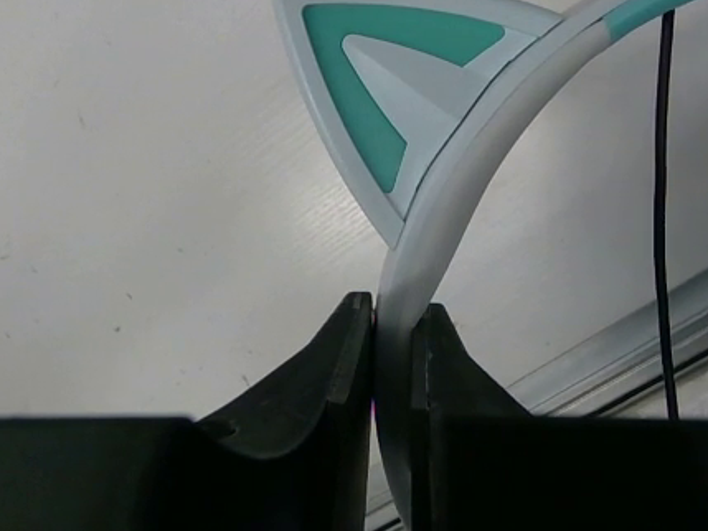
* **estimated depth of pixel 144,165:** 0.39 m
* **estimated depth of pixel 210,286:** 0.40 m
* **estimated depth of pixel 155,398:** 0.43 m
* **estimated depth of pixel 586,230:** 0.31 m
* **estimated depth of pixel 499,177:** 0.32 m
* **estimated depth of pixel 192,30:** 0.36 m
